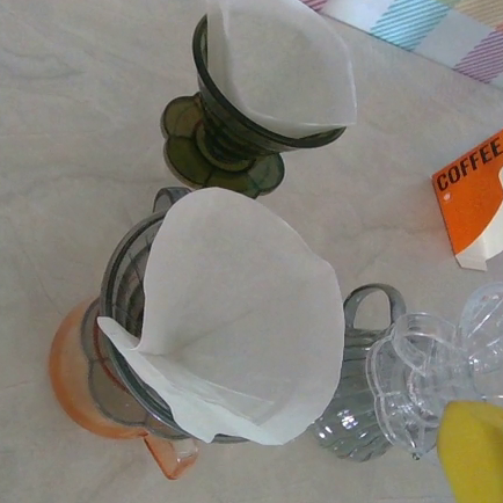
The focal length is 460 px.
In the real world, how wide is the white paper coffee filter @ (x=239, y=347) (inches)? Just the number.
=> 3.6
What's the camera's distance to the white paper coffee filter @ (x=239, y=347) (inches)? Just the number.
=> 8.9
